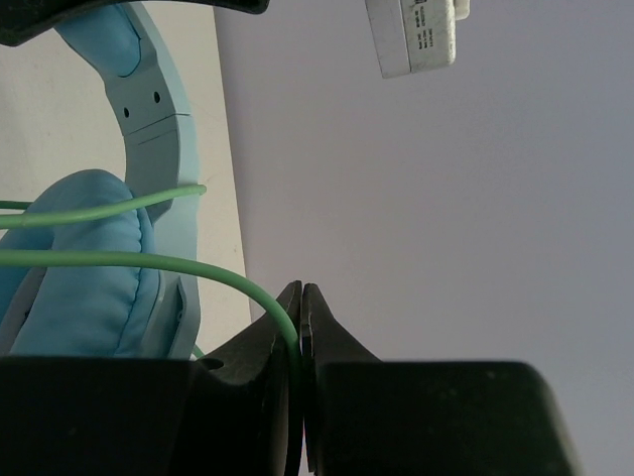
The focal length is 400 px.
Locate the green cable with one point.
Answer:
(146, 262)

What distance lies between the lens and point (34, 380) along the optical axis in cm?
3.2

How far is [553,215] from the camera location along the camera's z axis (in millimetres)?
503

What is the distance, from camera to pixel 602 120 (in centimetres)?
45.5

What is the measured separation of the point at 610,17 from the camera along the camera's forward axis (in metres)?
0.425

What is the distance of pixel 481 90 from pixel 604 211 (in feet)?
0.701

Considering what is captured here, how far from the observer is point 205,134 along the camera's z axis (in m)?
0.557

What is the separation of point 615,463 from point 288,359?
73.9cm

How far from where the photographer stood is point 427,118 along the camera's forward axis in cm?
51.8

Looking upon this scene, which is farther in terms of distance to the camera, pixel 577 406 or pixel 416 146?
pixel 577 406

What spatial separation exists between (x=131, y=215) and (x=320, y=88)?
47.5 cm

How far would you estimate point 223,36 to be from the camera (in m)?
0.579

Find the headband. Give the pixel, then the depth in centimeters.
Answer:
(156, 106), 14.9 centimeters

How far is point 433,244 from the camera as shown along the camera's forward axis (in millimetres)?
569

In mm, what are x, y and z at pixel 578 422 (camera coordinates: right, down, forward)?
(392, 276, 580)

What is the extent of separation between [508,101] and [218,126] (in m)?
0.395

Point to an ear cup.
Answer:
[76, 272]

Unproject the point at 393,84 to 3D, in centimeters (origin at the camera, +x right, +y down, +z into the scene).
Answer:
(10.1, -20.2, 51.9)

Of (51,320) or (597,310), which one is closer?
(51,320)

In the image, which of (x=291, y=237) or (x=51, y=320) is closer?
(x=51, y=320)
